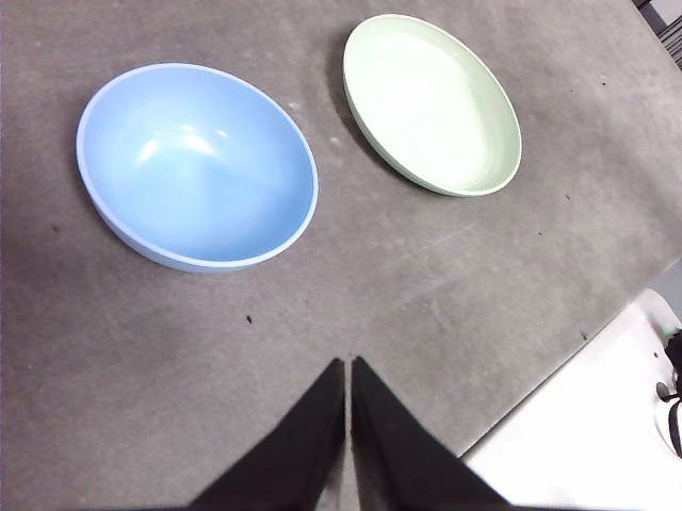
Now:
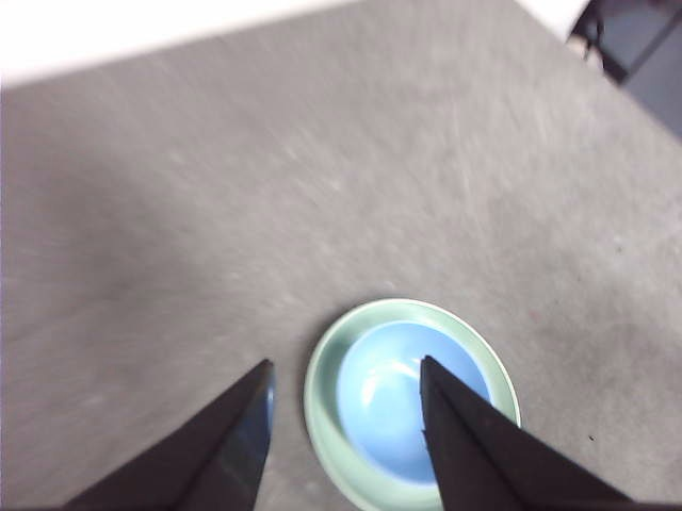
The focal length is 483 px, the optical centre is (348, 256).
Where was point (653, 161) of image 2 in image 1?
[635, 38]
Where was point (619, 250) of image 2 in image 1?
[604, 85]
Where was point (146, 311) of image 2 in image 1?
out of view
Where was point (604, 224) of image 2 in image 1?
[595, 62]
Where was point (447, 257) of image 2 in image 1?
[468, 29]
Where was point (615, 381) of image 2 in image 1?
[591, 168]
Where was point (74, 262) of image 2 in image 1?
out of view
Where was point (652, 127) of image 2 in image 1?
[637, 15]
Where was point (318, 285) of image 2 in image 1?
[353, 0]
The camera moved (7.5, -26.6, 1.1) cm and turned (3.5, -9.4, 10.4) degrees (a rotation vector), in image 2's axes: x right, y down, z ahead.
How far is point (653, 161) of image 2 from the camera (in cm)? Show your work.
Match in image 1: (635, 38)
Lens distortion: small
Without the rotation = (635, 38) rotated by (-3.5, 9.4, -10.4) degrees = (695, -9)
Parallax in y = -9 − 161 = -170 px
Pixels from centre = -9 − 256 = -265 px
Depth = (focal length × move down − pixels from centre × move ahead) / parallax = (483 × (-26.6) − (-265) × 1.1) / (-170) = (-12847.8 − (-291.5)) / (-170) = -12556.3 / (-170) = 73.9 cm
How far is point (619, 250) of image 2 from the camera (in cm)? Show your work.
Match in image 1: (604, 85)
Lens distortion: small
Without the rotation = (604, 85) rotated by (-3.5, 9.4, -10.4) degrees = (671, 48)
Parallax in y = 48 − 250 = -202 px
Pixels from centre = 48 − 256 = -208 px
Depth = (focal length × move down − pixels from centre × move ahead) / parallax = (483 × (-26.6) − (-208) × 1.1) / (-202) = (-12847.8 − (-228.8)) / (-202) = -12619 / (-202) = 62.5 cm
